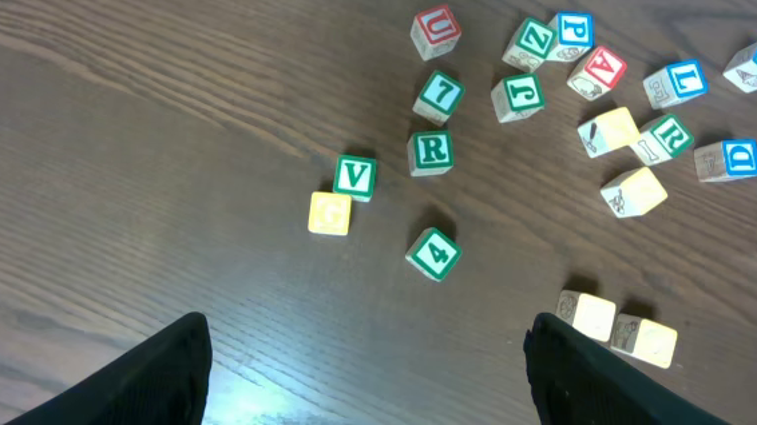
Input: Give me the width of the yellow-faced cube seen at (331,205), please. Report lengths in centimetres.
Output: 2.9
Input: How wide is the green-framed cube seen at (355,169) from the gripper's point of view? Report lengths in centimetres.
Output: 3.1
